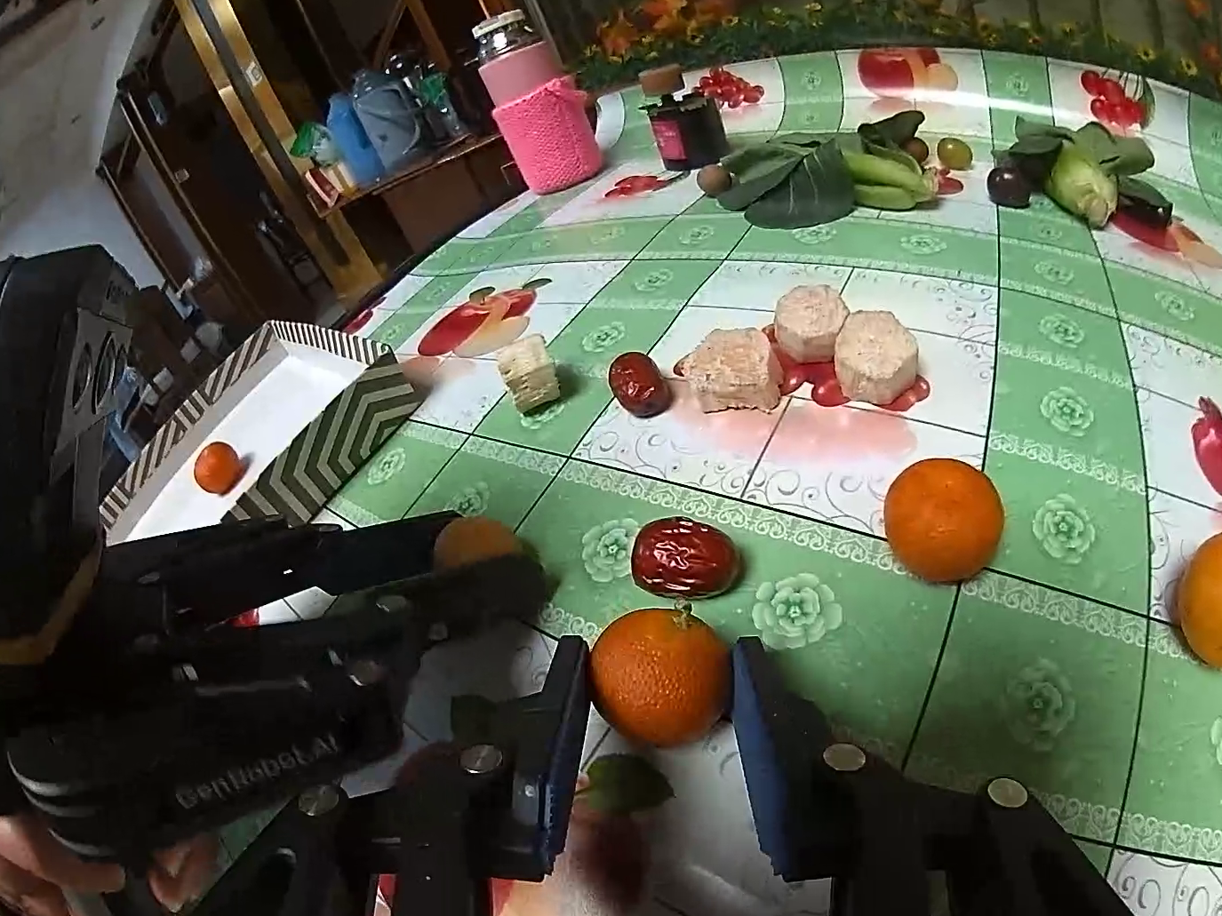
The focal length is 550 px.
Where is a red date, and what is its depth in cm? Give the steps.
Location: (677, 556)
Edge pixels: (632, 557), (738, 557)
Apparent span = 738 − 632 = 106 px
Real span ≈ 2.8 cm
Depth = focal length × real span / apparent span = 550 × 2.8 / 106 = 14.5 cm
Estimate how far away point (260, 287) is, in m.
2.75
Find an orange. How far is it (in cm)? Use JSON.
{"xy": [944, 515], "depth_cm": 11.3}
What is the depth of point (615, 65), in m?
1.01
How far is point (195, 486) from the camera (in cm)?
28.6
